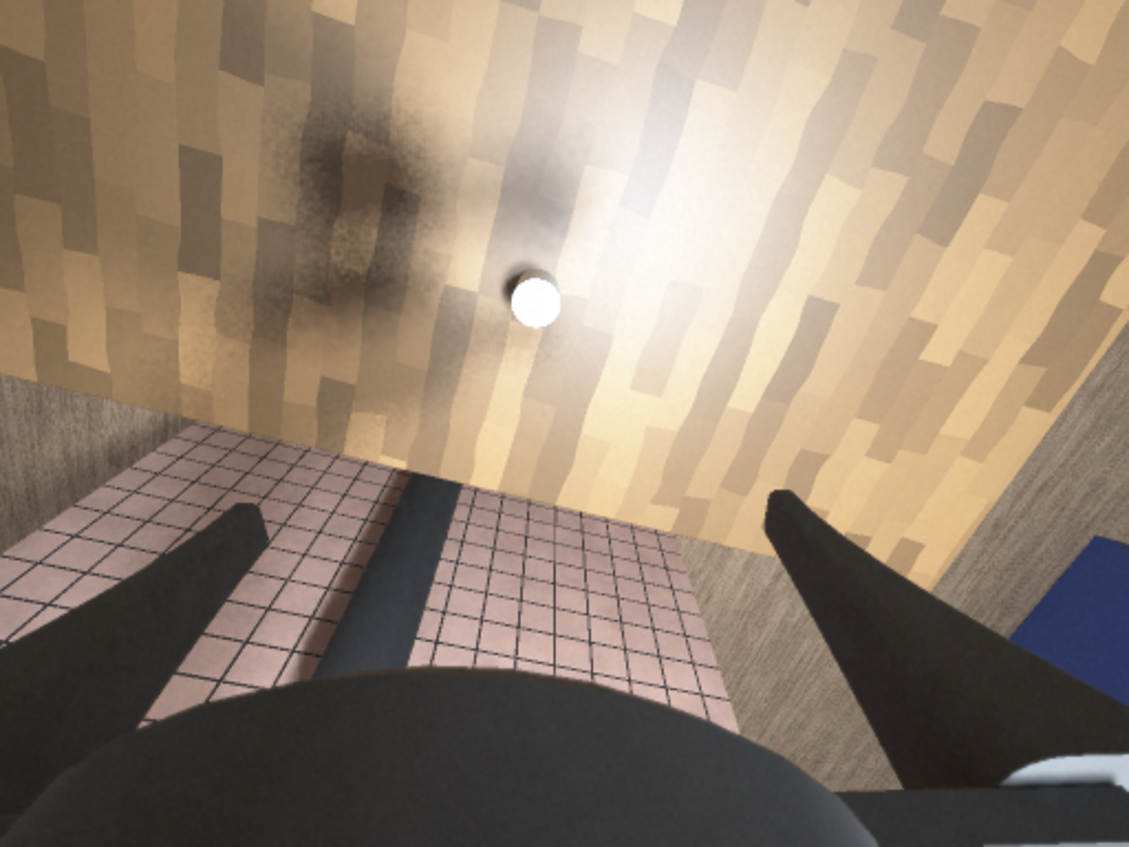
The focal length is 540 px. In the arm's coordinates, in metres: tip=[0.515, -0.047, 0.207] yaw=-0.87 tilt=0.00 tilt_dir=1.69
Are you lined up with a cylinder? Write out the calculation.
Cylinder: at (536, 298)
Going straight down, the gripper lands at: (542, 298)
Gap right in the picture ≈ -0.003 m
Gap up in the picture ≈ -0.001 m
Picture right, in the arm's axes = (cos(yaw), sin(yaw)) = (cos(-0.87), sin(-0.87)) = (0.645, -0.764)
Picture up, in the arm's axes = (-sin(yaw), cos(yaw)) = (0.764, 0.645)
Move = gap right · picture right + gap up · picture up = -0.003 · (0.645, -0.764) + (-0.001) · (0.764, 0.645) = (-0.003, 0.002) m
Goal = tip + move = (0.515, -0.047) + (-0.003, 0.002) = (0.512, -0.045) m
Length of the move = √((-0.003)² + 0.002²) = 0.004 m
Lined up (within 0.02 m)? 0.004 < 0.02, so yes
